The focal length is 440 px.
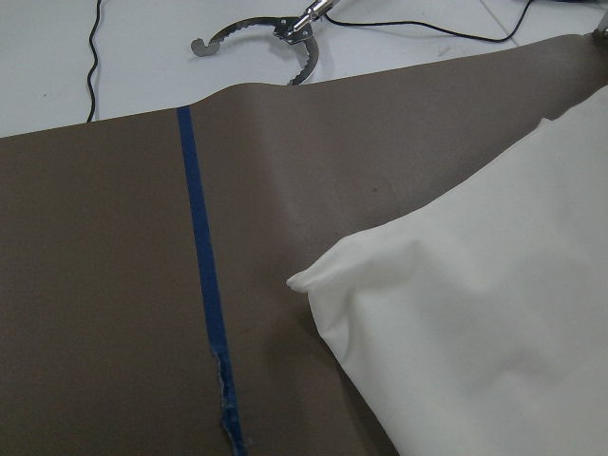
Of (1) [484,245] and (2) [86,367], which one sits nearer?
(2) [86,367]

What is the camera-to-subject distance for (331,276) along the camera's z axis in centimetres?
25.3

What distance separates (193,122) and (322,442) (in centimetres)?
24.5

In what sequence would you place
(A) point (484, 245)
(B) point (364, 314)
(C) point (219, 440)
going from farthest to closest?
(A) point (484, 245)
(B) point (364, 314)
(C) point (219, 440)

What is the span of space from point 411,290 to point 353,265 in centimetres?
3.7

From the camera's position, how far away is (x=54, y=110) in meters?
0.502

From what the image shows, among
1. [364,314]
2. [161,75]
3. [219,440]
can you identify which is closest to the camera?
[219,440]

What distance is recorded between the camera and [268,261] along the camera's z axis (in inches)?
10.93

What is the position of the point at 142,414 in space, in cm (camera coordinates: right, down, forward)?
(-8.5, 9.6, 23.0)

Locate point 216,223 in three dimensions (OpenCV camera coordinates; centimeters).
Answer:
(-5.9, -0.5, 29.3)

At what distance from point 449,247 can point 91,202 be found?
0.239 metres

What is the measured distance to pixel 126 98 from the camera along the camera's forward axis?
1.678 ft

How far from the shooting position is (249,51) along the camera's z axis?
555 mm

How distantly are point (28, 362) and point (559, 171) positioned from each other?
0.360m

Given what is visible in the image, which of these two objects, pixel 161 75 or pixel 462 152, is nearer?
pixel 462 152

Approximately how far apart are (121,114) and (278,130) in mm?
252

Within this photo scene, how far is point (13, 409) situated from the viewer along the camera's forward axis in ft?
0.761

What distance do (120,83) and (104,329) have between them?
0.372 meters

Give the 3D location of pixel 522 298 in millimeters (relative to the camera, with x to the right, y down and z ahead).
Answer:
(129, 40, 262)

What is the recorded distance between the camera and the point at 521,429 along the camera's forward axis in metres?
0.224

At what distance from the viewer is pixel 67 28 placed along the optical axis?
1.913ft

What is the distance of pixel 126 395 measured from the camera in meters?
0.236

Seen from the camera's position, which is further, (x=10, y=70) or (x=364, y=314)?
(x=10, y=70)
